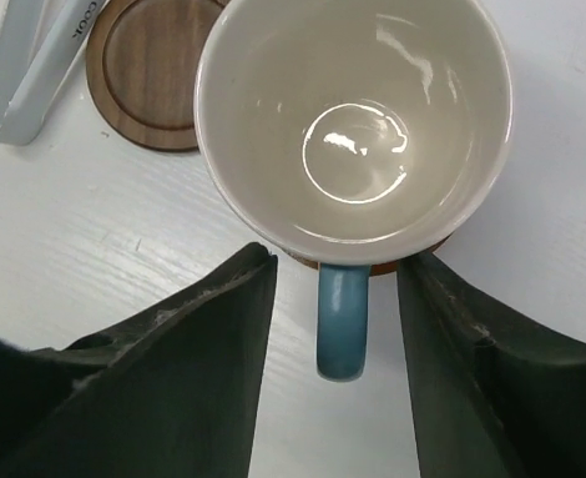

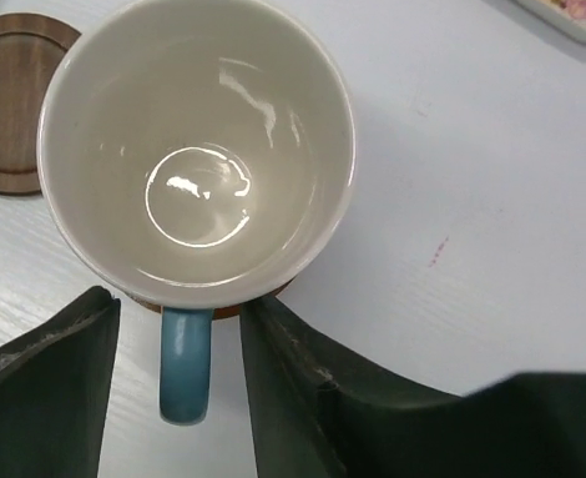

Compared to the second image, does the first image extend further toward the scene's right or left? left
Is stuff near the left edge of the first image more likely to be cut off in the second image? yes
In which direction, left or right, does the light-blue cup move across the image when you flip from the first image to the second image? left
